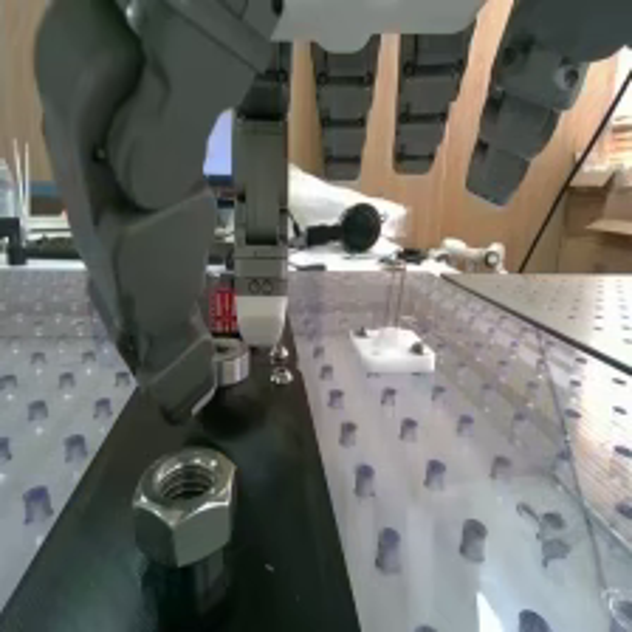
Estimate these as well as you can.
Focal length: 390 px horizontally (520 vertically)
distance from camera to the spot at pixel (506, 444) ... 14.4 centimetres
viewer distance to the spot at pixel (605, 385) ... 19.3 centimetres
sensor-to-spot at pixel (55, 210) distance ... 212.0 centimetres
